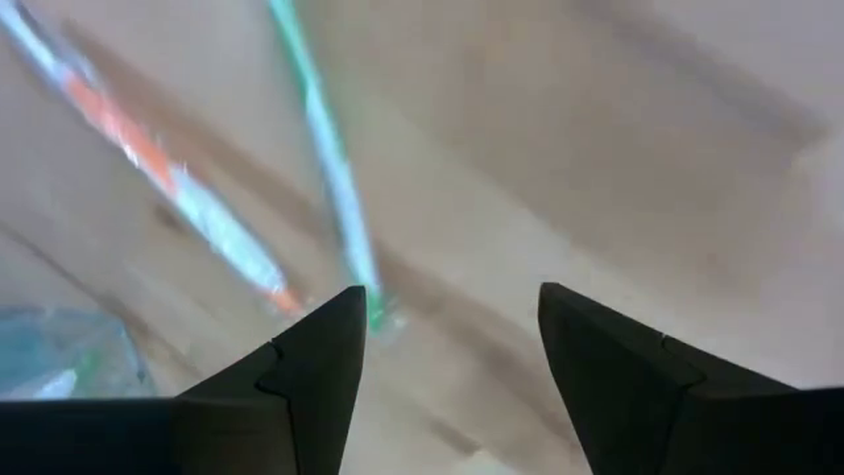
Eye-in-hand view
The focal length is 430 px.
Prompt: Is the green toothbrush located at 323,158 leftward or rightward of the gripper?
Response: left

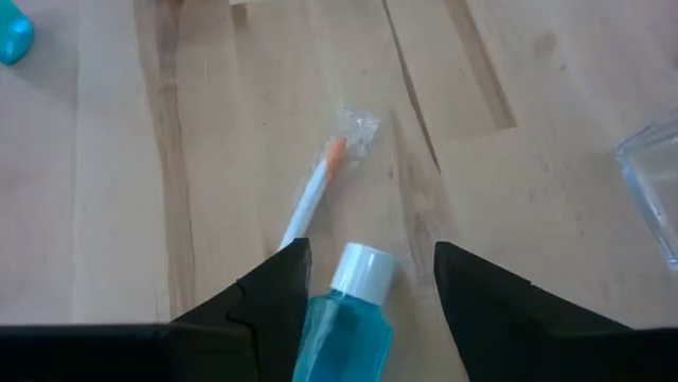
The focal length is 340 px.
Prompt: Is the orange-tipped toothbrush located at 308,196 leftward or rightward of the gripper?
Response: left

